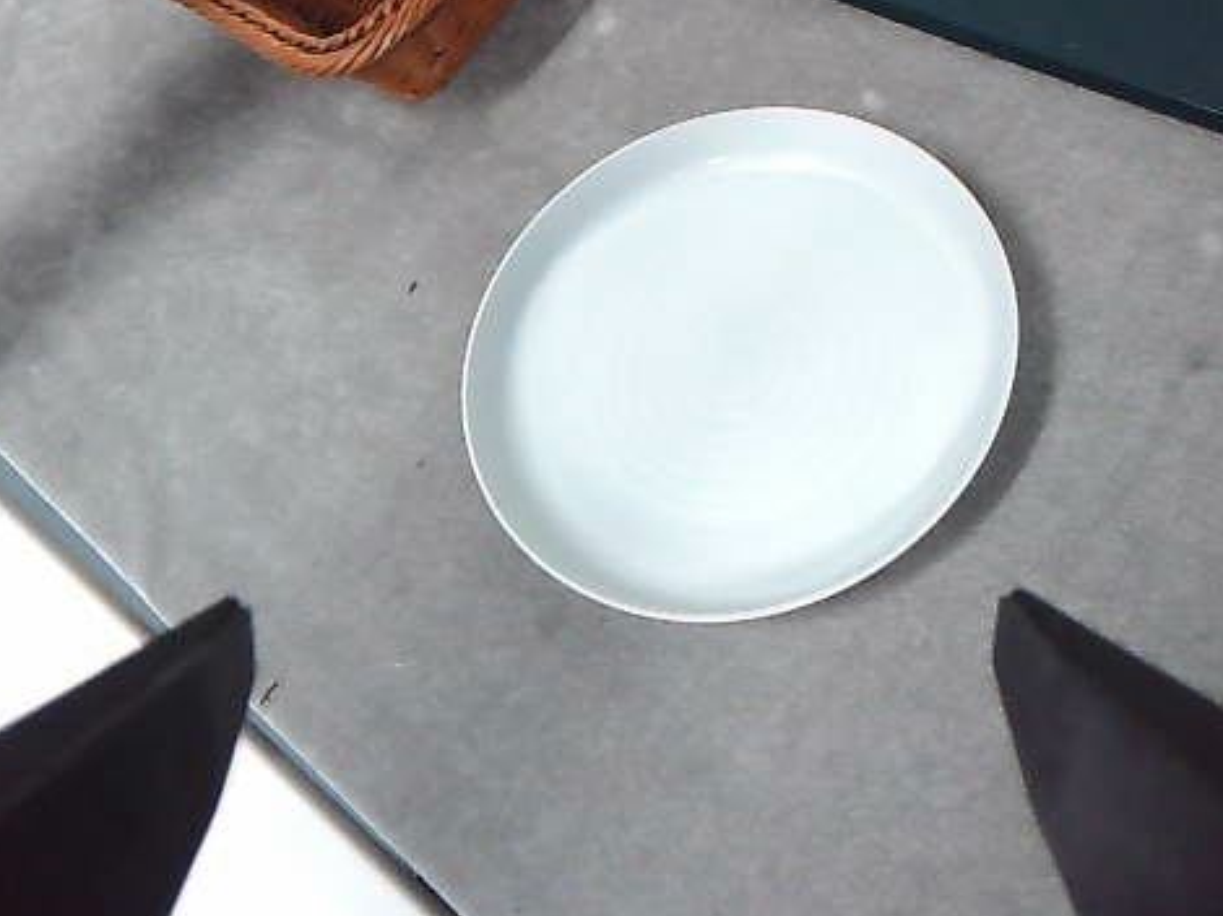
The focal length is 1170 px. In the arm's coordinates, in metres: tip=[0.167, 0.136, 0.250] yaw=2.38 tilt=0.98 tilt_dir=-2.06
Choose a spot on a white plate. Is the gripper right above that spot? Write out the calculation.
White plate: pixel (745, 342)
Going straight down, the gripper lands at: (946, 901)
Error right in the image ≈ -0.041 m
Error up in the image ≈ 0.171 m
Image right, in the arm's axes = (cos(yaw), sin(yaw)) = (cos(2.38), sin(2.38)) = (-0.724, 0.690)
Image up, in the arm's axes = (-sin(yaw), cos(yaw)) = (-0.690, -0.724)
Move = error right × image right + error up × image up = -0.041 × (-0.724, 0.690) + 0.171 × (-0.690, -0.724) = (-0.088, -0.152) m
Target = tip + move = (0.167, 0.136) + (-0.088, -0.152) = (0.079, -0.016) m
Distance to move = √((-0.088)² + (-0.152)²) = 0.176 m
Lined up (within 0.02 m)? 0.176 ≥ 0.02, so no
